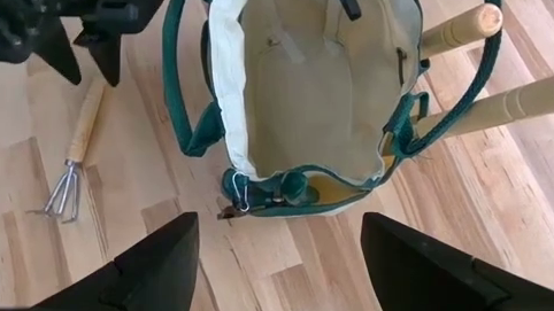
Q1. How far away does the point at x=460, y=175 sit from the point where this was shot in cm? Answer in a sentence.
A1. From where the picture was taken, the point at x=460, y=175 is about 35.4 cm away.

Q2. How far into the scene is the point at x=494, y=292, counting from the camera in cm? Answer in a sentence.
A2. Measured from the camera, the point at x=494, y=292 is 6.3 cm away.

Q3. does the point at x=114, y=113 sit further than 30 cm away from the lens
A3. yep

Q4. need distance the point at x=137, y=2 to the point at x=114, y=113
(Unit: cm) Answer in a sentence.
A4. The vector from the point at x=137, y=2 to the point at x=114, y=113 has a length of 15.2 cm.

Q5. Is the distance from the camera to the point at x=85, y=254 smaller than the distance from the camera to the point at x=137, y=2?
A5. nope

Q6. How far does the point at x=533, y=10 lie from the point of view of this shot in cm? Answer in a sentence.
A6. The camera is separated from the point at x=533, y=10 by 38.0 cm.

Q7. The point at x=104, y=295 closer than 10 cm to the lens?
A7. yep

